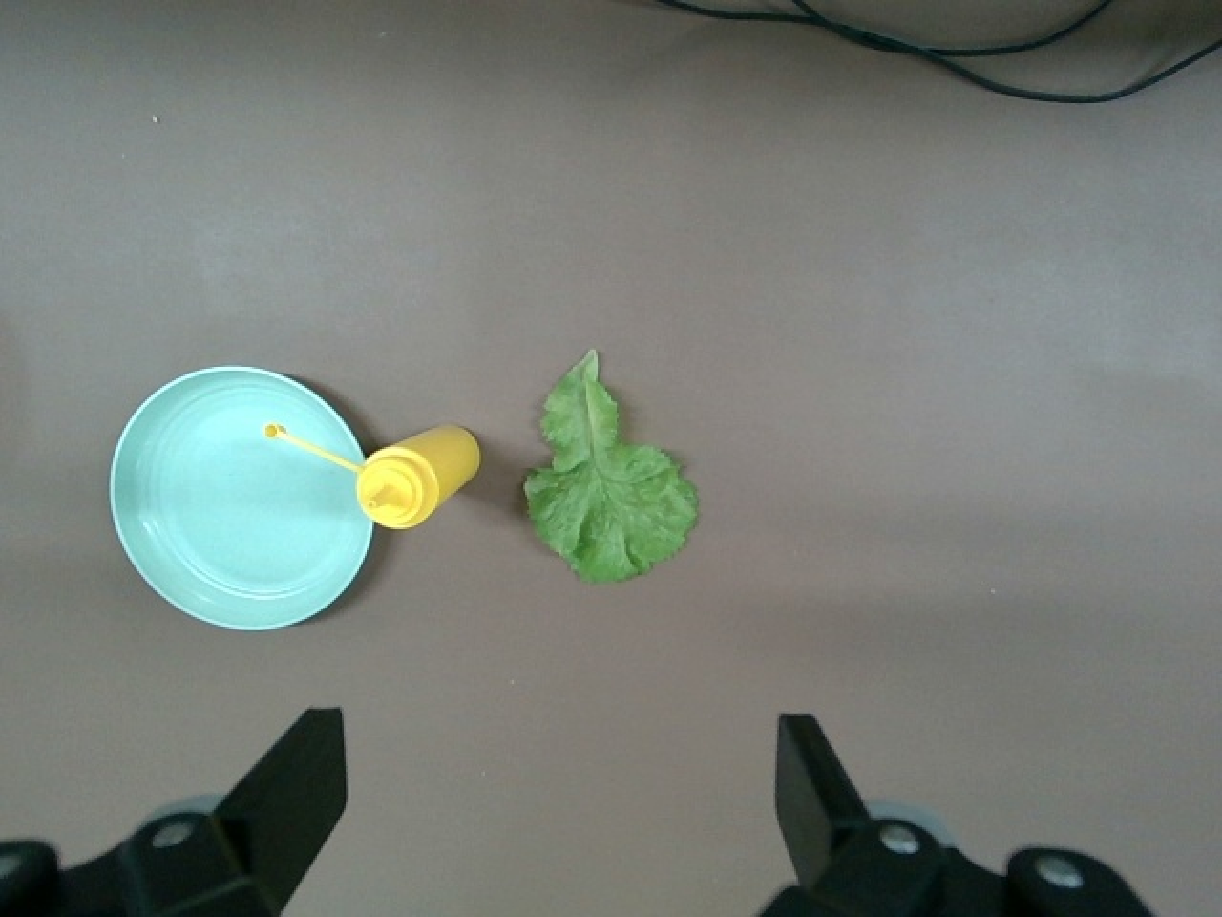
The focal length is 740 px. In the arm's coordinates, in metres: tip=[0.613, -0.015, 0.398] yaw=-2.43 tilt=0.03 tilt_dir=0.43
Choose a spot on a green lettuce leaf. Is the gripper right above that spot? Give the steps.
Green lettuce leaf: pixel (608, 493)
Where the gripper would land: (611, 486)
Error right in the picture ~ -0.002 m
Error up in the picture ~ -0.006 m
Picture right, in the arm's axes = (cos(yaw), sin(yaw)) = (cos(-2.43), sin(-2.43)) = (-0.757, -0.653)
Picture up, in the arm's axes = (-sin(yaw), cos(yaw)) = (0.653, -0.757)
Move = error right * picture right + error up * picture up = -0.002 * (-0.757, -0.653) + (-0.006) * (0.653, -0.757) = (-0.002, 0.006) m
Target = tip + move = (0.613, -0.015) + (-0.002, 0.006) = (0.611, -0.009) m
Length of the move = sqrt((-0.002)**2 + 0.006**2) = 0.006 m
Lined up (within 0.02 m)? 0.006 < 0.02, so yes
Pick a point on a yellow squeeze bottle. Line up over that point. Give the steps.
Yellow squeeze bottle: pixel (422, 476)
Where the gripper would land: (611, 486)
Error right in the picture ~ -0.103 m
Error up in the picture ~ 0.025 m
Picture right, in the arm's axes = (cos(yaw), sin(yaw)) = (cos(-2.43), sin(-2.43)) = (-0.757, -0.653)
Picture up, in the arm's axes = (-sin(yaw), cos(yaw)) = (0.653, -0.757)
Move = error right * picture right + error up * picture up = -0.103 * (-0.757, -0.653) + 0.025 * (0.653, -0.757) = (0.094, 0.048) m
Target = tip + move = (0.613, -0.015) + (0.094, 0.048) = (0.707, 0.033) m
Length of the move = sqrt(0.094**2 + 0.048**2) = 0.106 m
Lined up already (within 0.02 m)? 0.106 >= 0.02, so no
